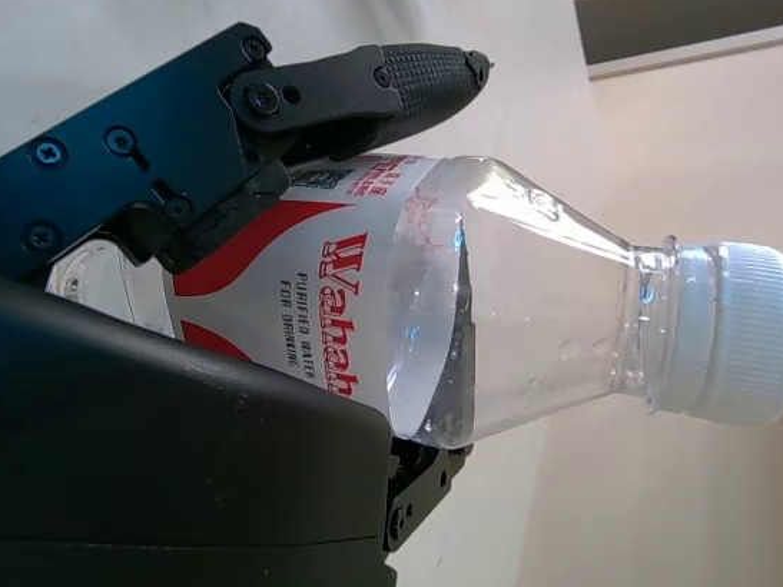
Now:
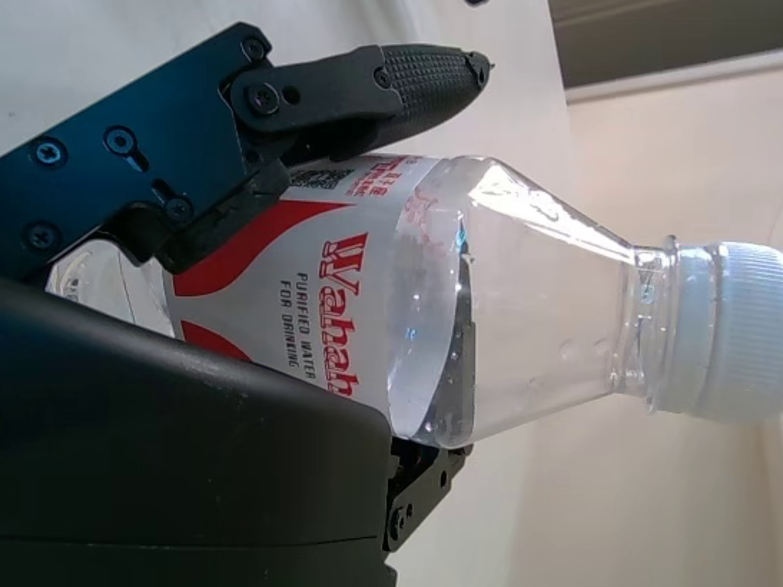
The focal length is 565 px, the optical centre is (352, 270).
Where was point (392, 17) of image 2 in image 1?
[399, 8]
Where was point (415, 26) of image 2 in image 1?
[424, 15]
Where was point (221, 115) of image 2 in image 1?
on the gripper
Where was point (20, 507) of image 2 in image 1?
on the gripper
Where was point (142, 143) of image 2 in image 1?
on the gripper
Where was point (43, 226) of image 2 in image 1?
on the gripper
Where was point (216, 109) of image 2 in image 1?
on the gripper
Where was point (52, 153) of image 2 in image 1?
on the gripper
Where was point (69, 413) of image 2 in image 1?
on the gripper
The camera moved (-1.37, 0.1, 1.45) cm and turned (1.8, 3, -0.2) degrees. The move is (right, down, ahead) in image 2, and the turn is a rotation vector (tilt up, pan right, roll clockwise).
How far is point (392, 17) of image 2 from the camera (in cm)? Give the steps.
Match in image 1: (399, 8)
Lens distortion: small
Corrected for the turn = (399, 8) rotated by (-1.8, -3, 0.2) degrees = (370, 30)
Shift in x = 370 - 392 = -22 px
Pixels from centre = 370 - 352 = 18 px
Depth = (focal length * move right - pixels from centre * move ahead) / shift = (565 * (-1.37) - 18 * 1.45) / (-22) = (-774.05 - 26.1) / (-22) = -800.15 / (-22) = 36.4 cm
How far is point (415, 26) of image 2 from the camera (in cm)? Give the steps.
Match in image 1: (424, 15)
Lens distortion: small
Corrected for the turn = (424, 15) rotated by (-1.8, -3, 0.2) degrees = (394, 38)
Shift in x = 394 - 415 = -21 px
Pixels from centre = 394 - 352 = 42 px
Depth = (focal length * move right - pixels from centre * move ahead) / shift = (565 * (-1.37) - 42 * 1.45) / (-21) = (-774.05 - 60.9) / (-21) = -834.95 / (-21) = 39.8 cm
